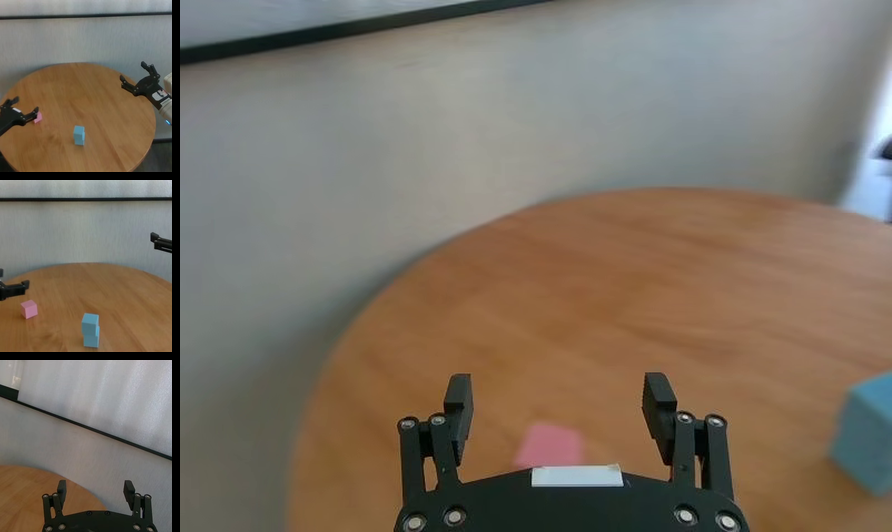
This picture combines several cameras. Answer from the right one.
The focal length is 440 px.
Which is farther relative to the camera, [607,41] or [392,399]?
[607,41]

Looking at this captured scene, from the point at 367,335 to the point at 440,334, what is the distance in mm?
73

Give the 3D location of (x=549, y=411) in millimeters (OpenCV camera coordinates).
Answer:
(13, 101, 312)

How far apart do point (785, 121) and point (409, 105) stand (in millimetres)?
773

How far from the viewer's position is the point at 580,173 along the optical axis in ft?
2.063

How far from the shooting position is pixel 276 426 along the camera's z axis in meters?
0.521

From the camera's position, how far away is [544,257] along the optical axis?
48.5cm

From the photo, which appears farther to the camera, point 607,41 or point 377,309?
point 607,41

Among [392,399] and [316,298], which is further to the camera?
[316,298]

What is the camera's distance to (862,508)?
233mm

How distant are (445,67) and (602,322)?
0.313m

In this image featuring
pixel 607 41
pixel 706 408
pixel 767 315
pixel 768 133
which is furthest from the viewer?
pixel 768 133

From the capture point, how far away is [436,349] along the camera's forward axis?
38.2 centimetres

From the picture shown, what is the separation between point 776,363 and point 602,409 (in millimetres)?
136

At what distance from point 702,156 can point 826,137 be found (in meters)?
0.453

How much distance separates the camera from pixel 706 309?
0.380 metres

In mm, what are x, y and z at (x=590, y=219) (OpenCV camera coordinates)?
(73, -63, 543)

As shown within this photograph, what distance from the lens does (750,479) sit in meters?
0.253

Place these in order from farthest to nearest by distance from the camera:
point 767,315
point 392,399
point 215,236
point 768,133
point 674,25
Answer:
point 768,133
point 674,25
point 215,236
point 767,315
point 392,399

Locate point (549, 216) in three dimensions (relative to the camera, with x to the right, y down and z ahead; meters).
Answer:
(0.023, -0.070, 0.567)

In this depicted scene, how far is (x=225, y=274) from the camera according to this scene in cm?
42.4

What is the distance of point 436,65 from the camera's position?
1.494 feet

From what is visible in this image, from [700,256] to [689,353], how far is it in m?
0.141
